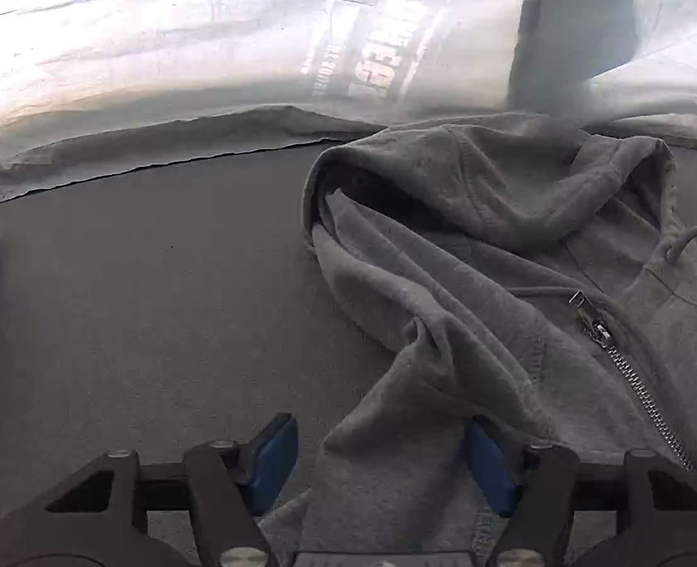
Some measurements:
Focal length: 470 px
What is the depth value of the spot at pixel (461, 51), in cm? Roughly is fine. The spot at pixel (461, 51) sits 31 cm from the camera.
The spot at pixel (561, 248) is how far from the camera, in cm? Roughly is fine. The spot at pixel (561, 248) is at a depth of 23 cm.
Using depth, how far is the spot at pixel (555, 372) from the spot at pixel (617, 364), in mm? The spot at pixel (617, 364) lies at a distance from the spot at pixel (555, 372) of about 38 mm.
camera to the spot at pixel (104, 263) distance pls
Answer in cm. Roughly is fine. Looking through the camera, the spot at pixel (104, 263) is about 25 cm away.
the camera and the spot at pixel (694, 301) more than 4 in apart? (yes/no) Yes
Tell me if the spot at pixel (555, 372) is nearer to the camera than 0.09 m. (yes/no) No
